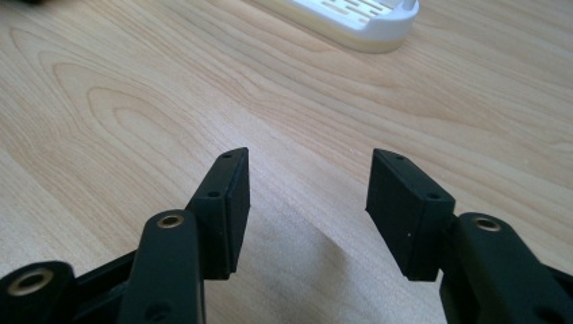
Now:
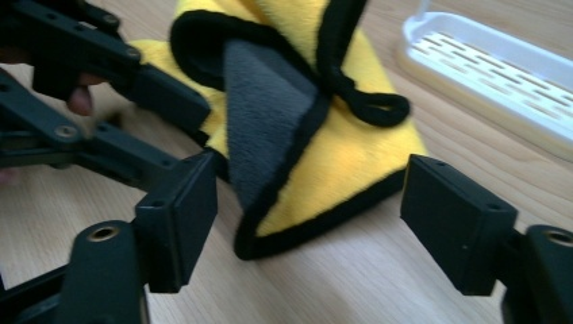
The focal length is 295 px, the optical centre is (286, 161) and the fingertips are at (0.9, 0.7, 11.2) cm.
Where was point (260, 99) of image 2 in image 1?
out of view
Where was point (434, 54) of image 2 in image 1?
out of view
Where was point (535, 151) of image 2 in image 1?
[326, 43]
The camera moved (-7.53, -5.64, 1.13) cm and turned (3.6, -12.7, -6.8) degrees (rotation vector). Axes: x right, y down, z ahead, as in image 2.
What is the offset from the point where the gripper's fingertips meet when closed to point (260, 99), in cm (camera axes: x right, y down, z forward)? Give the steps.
Match in image 1: out of view, so can't triangulate
Depth by eye ≈ 13.9 cm
Right of the camera = (x − centre x) × depth ÷ focal length = (260 − 286) × 13.9 ÷ 295 = -1.2 cm
Down from the camera = (y − centre y) × depth ÷ focal length = (99 − 161) × 13.9 ÷ 295 = -2.9 cm
Offset = (right, down, depth) − fingertips = (-1.2, -2.9, 13.9) − (0.9, 0.7, 11.2) = (-2.1, -3.6, 2.7) cm
Would the fingertips close on that exact spot? no
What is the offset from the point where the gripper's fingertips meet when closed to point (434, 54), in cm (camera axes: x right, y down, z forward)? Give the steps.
Match in image 1: out of view, so can't triangulate
Depth by eye ≈ 23.1 cm
Right of the camera ≈ 11.7 cm
Down from the camera ≈ -8.5 cm
Offset = (right, down, depth) − fingertips = (11.7, -8.5, 23.1) − (0.9, 0.7, 11.2) = (10.8, -9.2, 11.9) cm
Would the fingertips close on that exact spot? no
